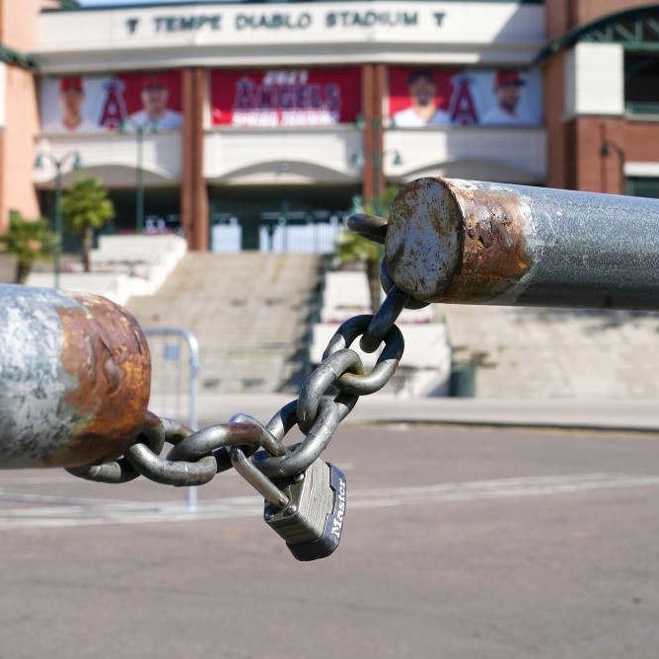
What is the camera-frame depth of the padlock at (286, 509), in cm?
132.6
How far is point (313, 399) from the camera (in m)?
1.266
